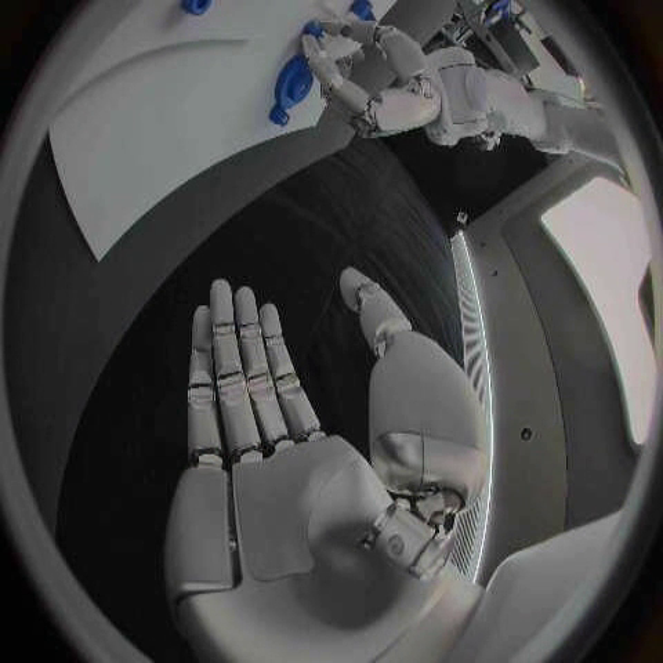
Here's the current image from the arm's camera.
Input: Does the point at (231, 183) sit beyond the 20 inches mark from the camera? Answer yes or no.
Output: no
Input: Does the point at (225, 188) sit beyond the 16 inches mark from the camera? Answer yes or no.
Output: no
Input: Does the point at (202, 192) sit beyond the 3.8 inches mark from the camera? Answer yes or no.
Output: yes
